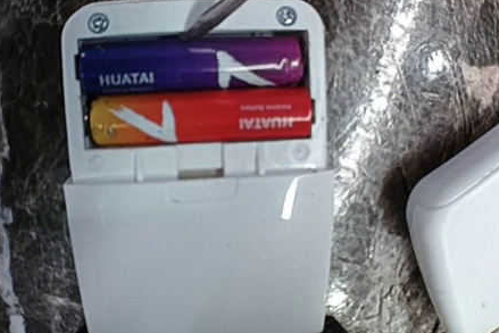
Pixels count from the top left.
To put the white remote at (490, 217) on the opposite side of the orange-red battery at (265, 114) in the camera's view, should it be moved left or right?

Left

Would it be false to say the orange-red battery at (265, 114) is to the right of the white remote from the camera's view?

Yes

